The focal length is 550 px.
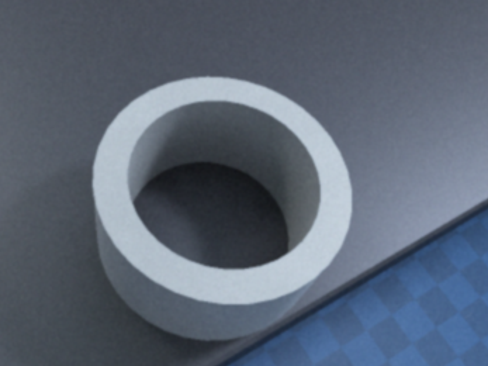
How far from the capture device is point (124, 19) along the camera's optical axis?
31.2 centimetres

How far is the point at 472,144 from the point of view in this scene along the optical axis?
31.4 centimetres

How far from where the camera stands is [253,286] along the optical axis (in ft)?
0.637

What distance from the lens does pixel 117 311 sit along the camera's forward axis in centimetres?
22.8

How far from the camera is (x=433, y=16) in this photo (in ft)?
1.194

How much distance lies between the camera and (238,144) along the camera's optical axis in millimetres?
259

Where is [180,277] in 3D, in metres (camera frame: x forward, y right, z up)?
(0.190, -0.022, -0.033)

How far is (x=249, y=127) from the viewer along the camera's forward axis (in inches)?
9.71

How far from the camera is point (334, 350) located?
0.865 m

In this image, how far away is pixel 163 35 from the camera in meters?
0.311
